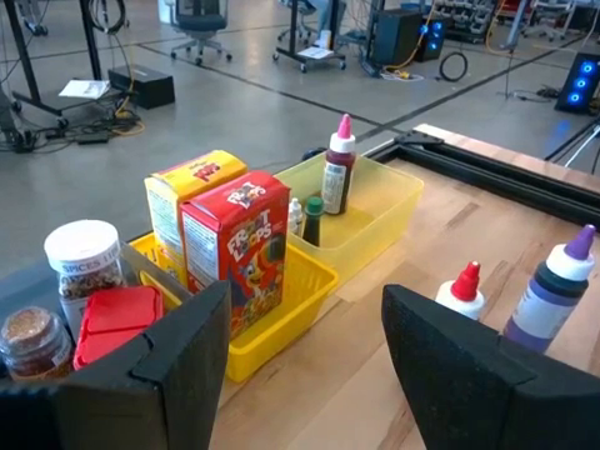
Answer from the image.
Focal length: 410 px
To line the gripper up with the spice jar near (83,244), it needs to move thirteen centimetres left.
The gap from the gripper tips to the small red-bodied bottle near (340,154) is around thirty-six centimetres.
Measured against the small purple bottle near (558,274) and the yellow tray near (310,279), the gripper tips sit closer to the small purple bottle.
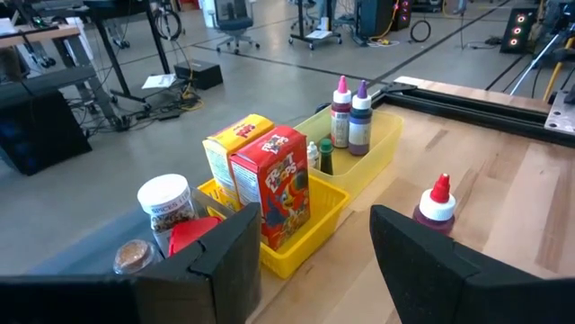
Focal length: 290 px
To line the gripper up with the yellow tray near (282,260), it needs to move two centimetres left.
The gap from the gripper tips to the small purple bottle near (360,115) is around thirty-five centimetres.
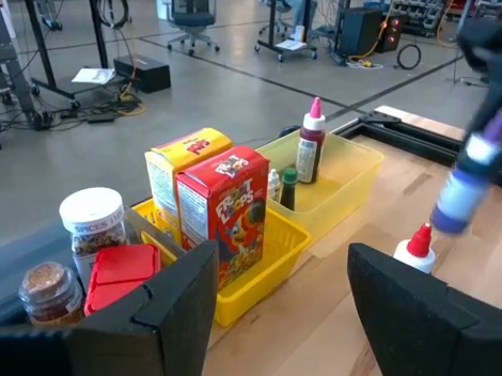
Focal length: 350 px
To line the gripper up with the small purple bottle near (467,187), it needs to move eighteen centimetres right.
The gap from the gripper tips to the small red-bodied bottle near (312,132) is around thirty-seven centimetres.
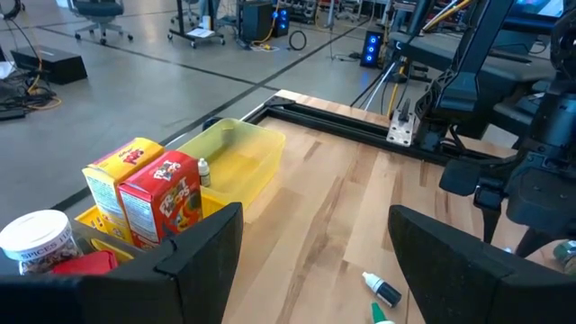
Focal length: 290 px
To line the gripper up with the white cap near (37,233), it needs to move twenty-one centimetres left.
